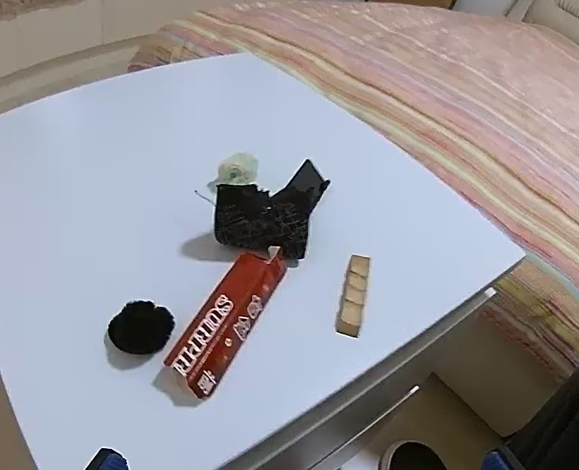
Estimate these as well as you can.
Give me the depth of the point at (337, 320).
around 22.6 cm
does the camera sit more than 60 cm from the point at (82, 177)
(yes/no)
no
What is the distance between the camera and the point at (80, 342)?
around 19.3 cm
Along the viewing direction, how far away is the point at (414, 440)?
around 63.3 cm
Say the depth of the point at (162, 344).
around 19.1 cm
Need depth of the point at (224, 159) from the camera.
around 32.3 cm
The point at (400, 25) — depth?
around 107.0 cm
So how far is the point at (162, 344) from the point at (224, 159)?
around 17.1 cm
